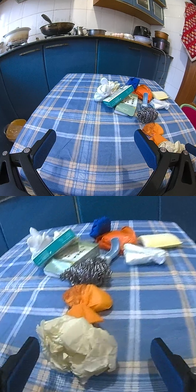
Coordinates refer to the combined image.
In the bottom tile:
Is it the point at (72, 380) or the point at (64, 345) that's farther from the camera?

the point at (72, 380)

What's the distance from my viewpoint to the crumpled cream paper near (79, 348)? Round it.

approx. 10 centimetres

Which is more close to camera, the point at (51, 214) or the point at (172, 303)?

the point at (172, 303)

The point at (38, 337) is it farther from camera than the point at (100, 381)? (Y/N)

Y

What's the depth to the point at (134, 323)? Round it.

approx. 17 centimetres

